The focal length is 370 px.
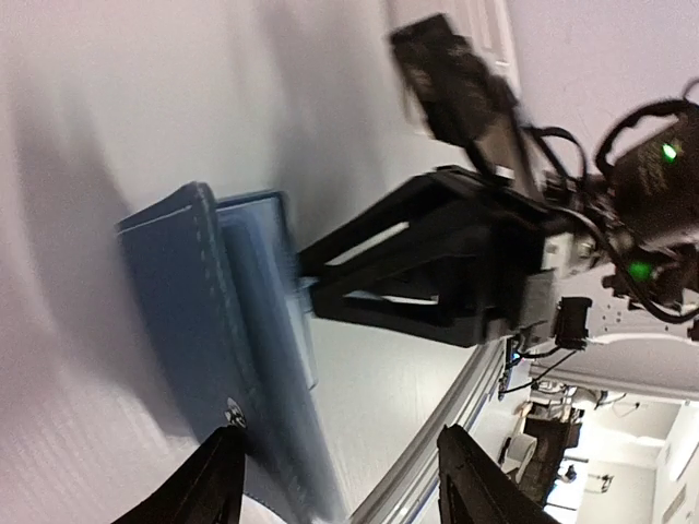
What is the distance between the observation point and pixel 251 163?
0.159 meters

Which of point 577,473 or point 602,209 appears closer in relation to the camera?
point 602,209

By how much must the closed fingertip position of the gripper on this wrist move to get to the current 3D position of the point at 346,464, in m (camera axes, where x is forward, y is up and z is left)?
(0.147, -0.097, -0.006)

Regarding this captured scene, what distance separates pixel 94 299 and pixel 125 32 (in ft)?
0.321

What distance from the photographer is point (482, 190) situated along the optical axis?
6.00 inches

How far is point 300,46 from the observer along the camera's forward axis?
0.174 meters

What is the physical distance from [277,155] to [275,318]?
10.0cm

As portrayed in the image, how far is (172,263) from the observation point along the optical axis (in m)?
0.099

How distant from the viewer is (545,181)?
0.163m

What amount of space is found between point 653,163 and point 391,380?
230 mm

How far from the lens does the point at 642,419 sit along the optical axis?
2.811 m

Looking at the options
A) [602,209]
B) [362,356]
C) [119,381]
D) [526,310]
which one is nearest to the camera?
[119,381]

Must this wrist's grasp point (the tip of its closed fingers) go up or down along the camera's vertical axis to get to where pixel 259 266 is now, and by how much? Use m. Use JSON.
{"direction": "up", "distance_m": 0.050}

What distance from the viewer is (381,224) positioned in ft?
0.570

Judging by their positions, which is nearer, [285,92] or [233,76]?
[233,76]

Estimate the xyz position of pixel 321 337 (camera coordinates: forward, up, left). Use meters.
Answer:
(0.207, -0.046, 0.010)

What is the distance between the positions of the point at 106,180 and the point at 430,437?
14.38 inches

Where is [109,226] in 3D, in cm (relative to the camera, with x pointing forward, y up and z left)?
(11.3, 1.0, 8.0)

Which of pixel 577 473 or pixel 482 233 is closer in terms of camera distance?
pixel 482 233

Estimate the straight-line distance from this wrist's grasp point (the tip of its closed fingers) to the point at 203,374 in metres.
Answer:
0.047

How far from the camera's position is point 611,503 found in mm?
2973

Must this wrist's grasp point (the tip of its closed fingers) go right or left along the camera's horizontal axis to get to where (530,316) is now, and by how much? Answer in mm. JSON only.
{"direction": "right", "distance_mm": 79}

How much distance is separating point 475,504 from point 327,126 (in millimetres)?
184

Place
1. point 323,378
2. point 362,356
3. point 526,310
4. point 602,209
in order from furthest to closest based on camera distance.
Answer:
point 362,356, point 323,378, point 602,209, point 526,310

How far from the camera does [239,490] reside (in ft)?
0.297

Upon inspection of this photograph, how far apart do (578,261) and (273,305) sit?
0.149 metres

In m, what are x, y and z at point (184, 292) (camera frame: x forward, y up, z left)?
(0.099, -0.010, 0.044)
